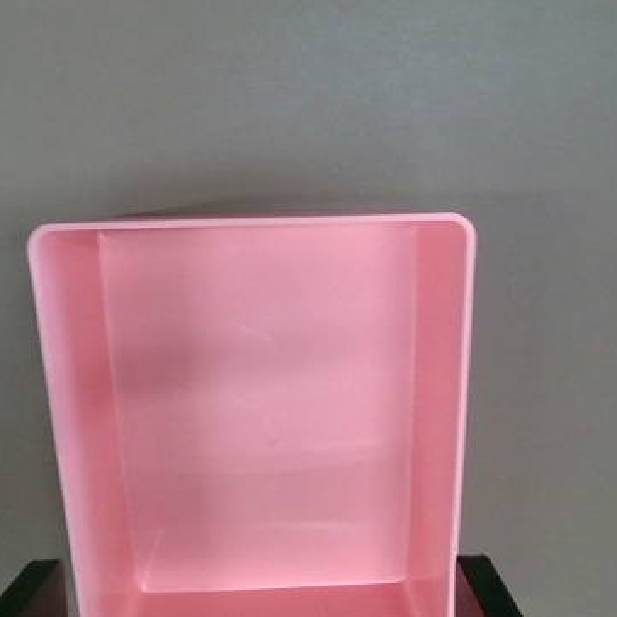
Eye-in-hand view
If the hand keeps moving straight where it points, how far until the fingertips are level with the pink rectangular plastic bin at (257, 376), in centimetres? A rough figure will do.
32
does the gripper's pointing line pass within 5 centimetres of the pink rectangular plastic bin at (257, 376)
Yep.
